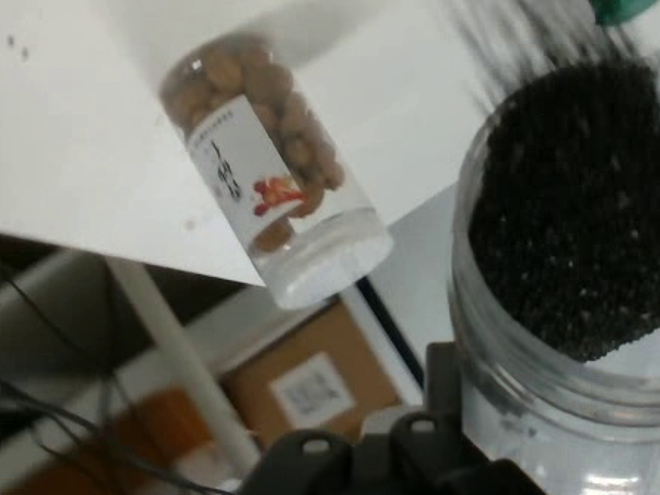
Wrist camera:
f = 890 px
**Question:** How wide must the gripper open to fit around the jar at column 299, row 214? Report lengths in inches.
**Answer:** 2.4 in

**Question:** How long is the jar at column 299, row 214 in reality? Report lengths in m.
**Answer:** 0.131 m

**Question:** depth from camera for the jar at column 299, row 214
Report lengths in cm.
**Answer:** 40.3 cm

